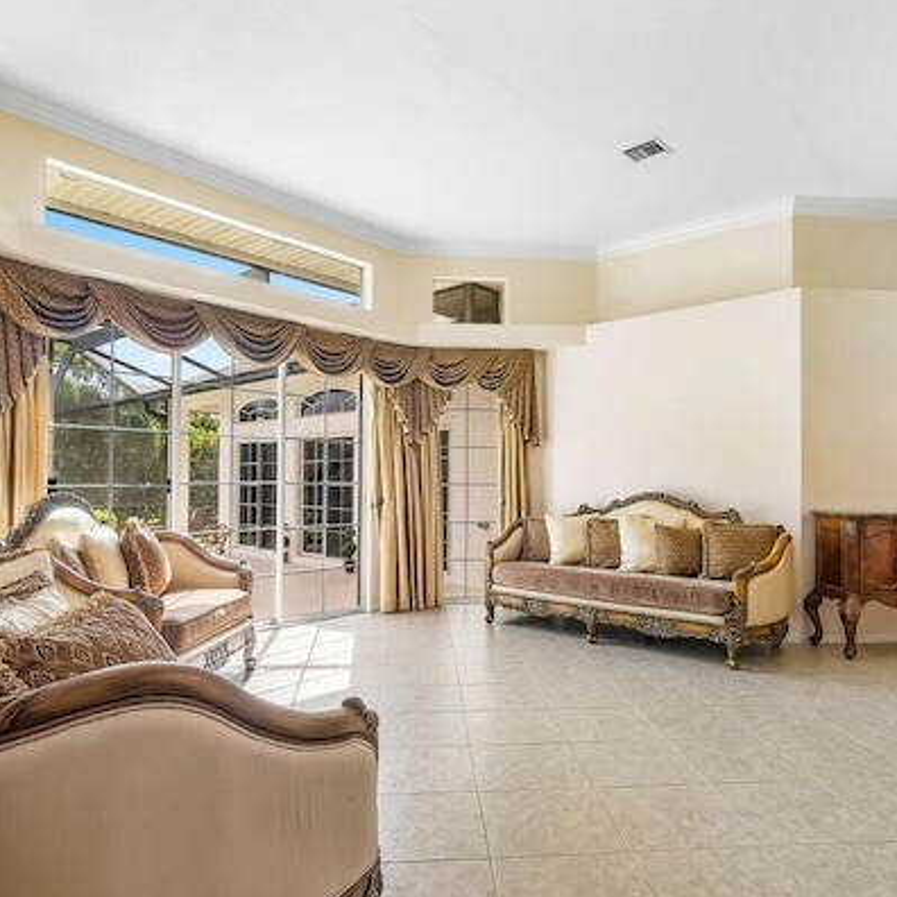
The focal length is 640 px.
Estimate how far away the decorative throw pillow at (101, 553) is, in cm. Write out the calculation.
Edge pixels: (98, 524), (122, 589)
Real size ≈ 36.5 cm
Apparent size = √((122 - 98)² + (589 - 524)²) = 69 px
Depth = focal length × real size / apparent size = 640 × 36.5 / 69 = 338.6 cm
